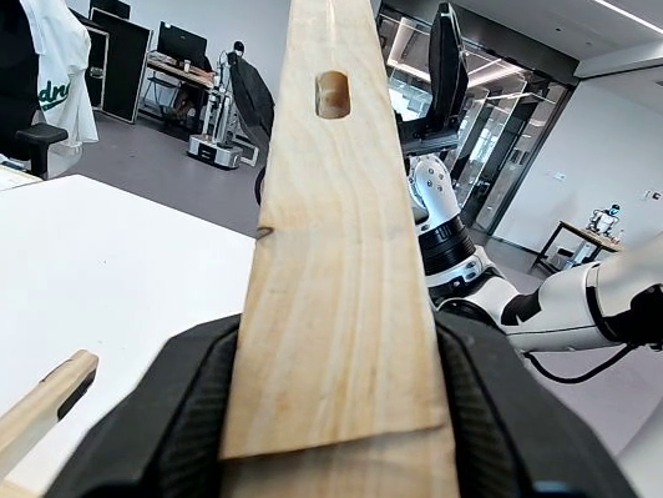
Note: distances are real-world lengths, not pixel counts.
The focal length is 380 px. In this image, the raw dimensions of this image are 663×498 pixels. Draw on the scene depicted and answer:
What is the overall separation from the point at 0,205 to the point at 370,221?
68.6cm

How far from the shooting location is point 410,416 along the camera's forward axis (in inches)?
2.47

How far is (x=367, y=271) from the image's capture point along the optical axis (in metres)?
0.083

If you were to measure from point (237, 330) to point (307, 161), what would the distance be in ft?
0.167

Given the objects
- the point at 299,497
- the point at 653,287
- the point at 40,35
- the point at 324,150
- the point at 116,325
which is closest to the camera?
the point at 299,497

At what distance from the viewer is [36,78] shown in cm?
137.0

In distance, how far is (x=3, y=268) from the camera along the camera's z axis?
44.3 cm

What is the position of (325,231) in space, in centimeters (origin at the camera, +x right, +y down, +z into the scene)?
(-0.1, -0.4, 9.0)

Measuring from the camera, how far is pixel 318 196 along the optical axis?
0.320ft

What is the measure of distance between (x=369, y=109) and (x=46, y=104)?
168.0 centimetres

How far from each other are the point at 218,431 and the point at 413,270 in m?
0.050

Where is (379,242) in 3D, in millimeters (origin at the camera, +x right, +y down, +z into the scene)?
(11, -1, 88)

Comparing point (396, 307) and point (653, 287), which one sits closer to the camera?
point (396, 307)

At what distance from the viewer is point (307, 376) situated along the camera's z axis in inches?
2.66

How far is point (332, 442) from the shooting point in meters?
0.061

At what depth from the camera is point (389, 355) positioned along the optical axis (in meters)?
0.070

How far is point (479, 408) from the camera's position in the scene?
0.057 meters

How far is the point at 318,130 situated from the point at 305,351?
6.7 centimetres

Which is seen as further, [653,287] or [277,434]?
[653,287]

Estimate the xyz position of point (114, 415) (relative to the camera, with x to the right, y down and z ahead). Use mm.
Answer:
(-33, 25, 55)

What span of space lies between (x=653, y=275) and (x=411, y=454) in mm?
343

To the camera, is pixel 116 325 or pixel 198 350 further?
pixel 116 325

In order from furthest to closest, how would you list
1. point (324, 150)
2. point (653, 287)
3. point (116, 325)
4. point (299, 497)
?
1. point (116, 325)
2. point (653, 287)
3. point (324, 150)
4. point (299, 497)
